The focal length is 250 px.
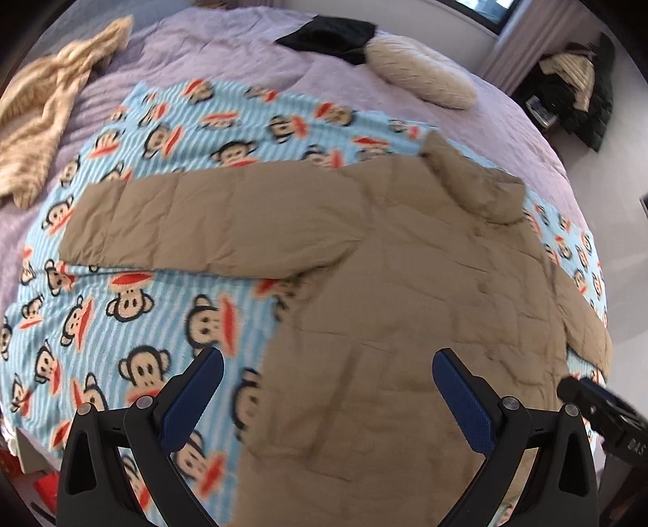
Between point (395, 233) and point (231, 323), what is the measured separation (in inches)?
8.31

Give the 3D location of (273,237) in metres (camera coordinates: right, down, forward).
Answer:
(-0.055, -0.042, 0.258)

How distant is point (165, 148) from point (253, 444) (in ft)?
1.34

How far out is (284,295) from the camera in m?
0.27

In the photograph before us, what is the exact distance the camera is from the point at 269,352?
0.23 metres

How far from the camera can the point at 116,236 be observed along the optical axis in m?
0.22

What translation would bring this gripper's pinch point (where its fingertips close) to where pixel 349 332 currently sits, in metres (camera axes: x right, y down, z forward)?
(0.023, 0.019, 0.112)

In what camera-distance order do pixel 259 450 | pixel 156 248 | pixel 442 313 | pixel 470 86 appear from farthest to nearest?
1. pixel 470 86
2. pixel 442 313
3. pixel 156 248
4. pixel 259 450

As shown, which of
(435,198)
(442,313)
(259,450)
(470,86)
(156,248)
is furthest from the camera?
(470,86)

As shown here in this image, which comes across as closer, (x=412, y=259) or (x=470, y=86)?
(x=412, y=259)

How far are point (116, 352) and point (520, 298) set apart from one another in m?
0.56

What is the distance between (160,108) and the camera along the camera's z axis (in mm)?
303

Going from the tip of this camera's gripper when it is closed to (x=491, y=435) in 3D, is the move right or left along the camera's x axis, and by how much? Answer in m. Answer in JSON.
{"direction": "right", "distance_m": 0.052}

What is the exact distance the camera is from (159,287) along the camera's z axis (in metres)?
0.24

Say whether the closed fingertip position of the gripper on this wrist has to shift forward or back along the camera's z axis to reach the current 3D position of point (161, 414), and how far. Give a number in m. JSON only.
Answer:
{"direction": "back", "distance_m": 0.072}

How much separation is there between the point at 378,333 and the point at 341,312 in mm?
43

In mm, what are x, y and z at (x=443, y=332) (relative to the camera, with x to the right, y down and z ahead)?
(133, 62, 258)

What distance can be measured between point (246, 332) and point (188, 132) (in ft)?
1.07

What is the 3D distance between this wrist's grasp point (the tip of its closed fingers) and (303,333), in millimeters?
113

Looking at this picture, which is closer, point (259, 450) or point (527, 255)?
point (259, 450)

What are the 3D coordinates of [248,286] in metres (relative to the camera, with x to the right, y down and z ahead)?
(-0.085, 0.010, 0.262)

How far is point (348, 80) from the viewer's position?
0.48 meters

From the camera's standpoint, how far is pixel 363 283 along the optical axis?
26.2 centimetres

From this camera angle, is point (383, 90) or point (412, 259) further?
point (383, 90)

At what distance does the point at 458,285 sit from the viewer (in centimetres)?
28.2

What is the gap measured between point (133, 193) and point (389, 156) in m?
0.37

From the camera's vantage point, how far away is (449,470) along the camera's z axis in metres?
0.18
